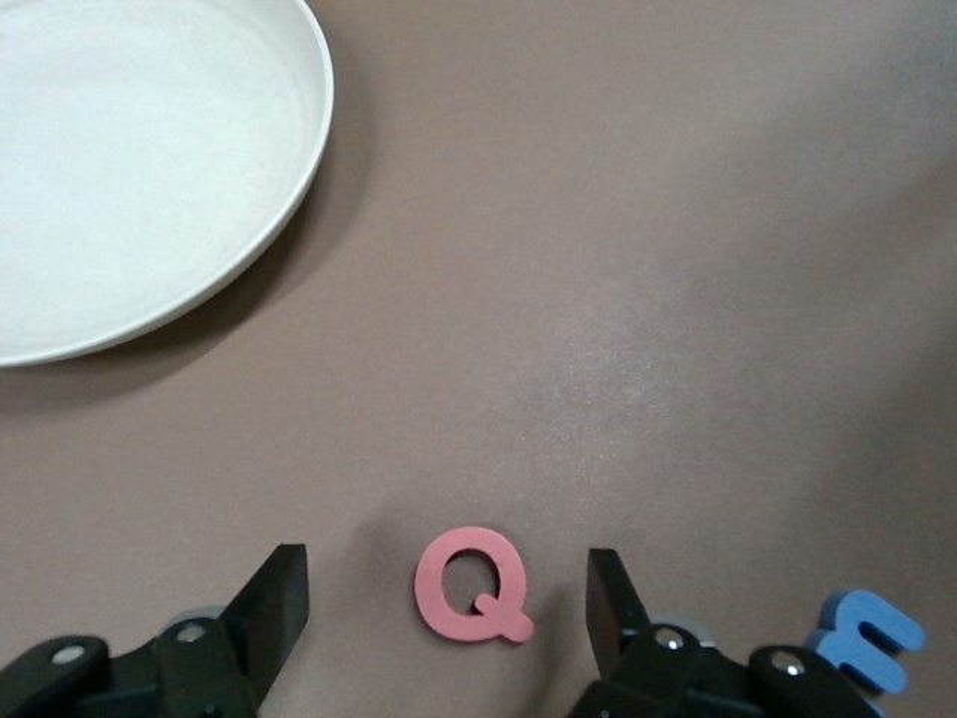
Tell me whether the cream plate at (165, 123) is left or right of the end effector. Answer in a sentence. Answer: From the hand's current position, the cream plate is to the left.
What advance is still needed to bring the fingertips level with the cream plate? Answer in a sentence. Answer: The approach-axis offset between the TCP and the cream plate is 0.08 meters.
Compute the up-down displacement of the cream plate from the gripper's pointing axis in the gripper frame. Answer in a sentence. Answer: In the gripper's frame, the cream plate's up/down displacement from the approach line is 0.15 meters up.
